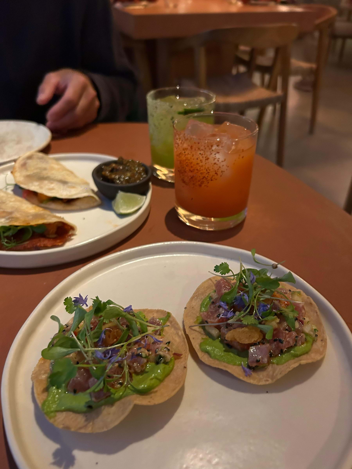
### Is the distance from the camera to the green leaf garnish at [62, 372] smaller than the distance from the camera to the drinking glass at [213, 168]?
Yes

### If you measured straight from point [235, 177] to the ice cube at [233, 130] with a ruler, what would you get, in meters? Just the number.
0.046

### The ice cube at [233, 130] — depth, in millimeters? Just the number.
396

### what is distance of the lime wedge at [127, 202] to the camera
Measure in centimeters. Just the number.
42.6

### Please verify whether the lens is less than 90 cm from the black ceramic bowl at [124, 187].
Yes

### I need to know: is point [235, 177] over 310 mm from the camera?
Yes

